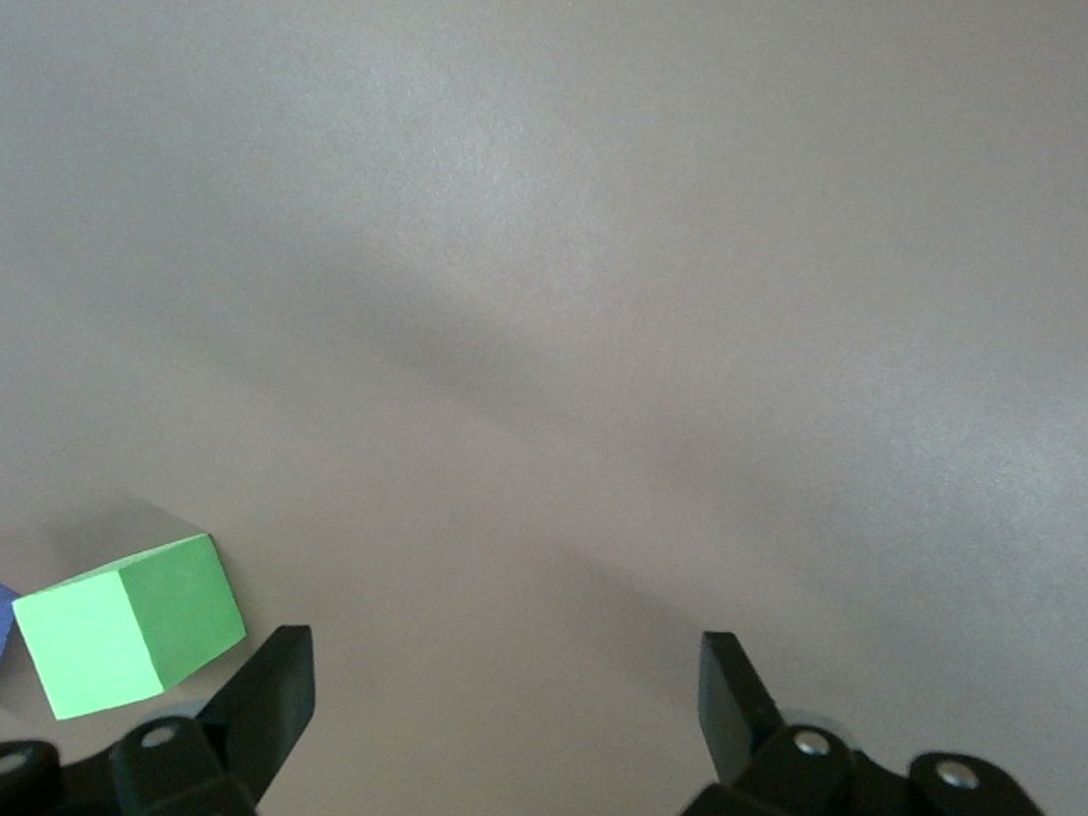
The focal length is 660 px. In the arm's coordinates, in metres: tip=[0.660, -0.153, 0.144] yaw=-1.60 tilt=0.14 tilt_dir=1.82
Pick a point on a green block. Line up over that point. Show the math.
Green block: at (119, 633)
Spot straight below the gripper: (570, 506)
Offset right in the image ≈ -0.196 m
Offset up in the image ≈ -0.046 m
Image right, in the arm's axes = (cos(yaw), sin(yaw)) = (cos(-1.60), sin(-1.60)) = (-0.029, -1.000)
Image up, in the arm's axes = (-sin(yaw), cos(yaw)) = (1.000, -0.029)
Move = offset right × image right + offset up × image up = -0.196 × (-0.029, -1.000) + (-0.046) × (1.000, -0.029) = (-0.040, 0.197) m
New position = tip + move = (0.660, -0.153) + (-0.040, 0.197) = (0.620, 0.044) m
Distance to move = √((-0.040)² + 0.197²) = 0.201 m
Lined up before moving (within 0.02 m)? 0.201 ≥ 0.02, so no
